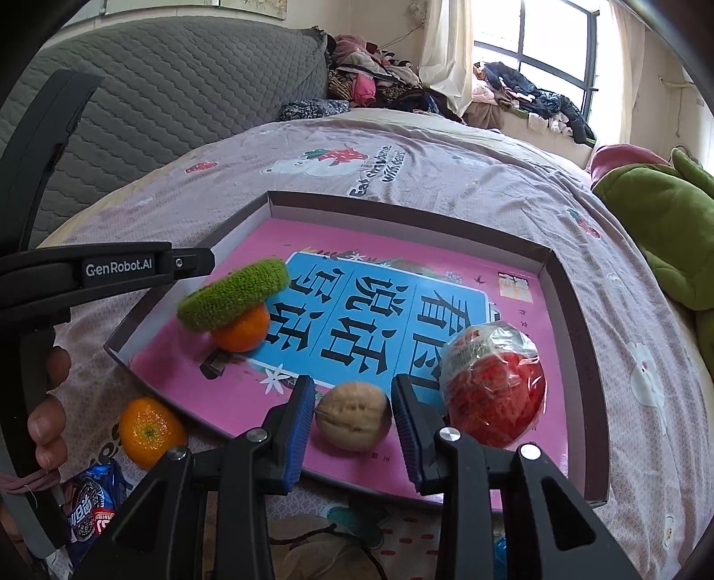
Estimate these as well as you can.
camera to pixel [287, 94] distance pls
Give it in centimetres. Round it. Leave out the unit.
92
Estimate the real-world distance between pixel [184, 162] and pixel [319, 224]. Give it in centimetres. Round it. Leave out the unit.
48
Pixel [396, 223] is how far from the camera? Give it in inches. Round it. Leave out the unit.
10
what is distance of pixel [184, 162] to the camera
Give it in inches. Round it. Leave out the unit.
18
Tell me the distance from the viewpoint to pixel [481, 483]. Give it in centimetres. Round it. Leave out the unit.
5
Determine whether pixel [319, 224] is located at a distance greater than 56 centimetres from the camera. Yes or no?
No.
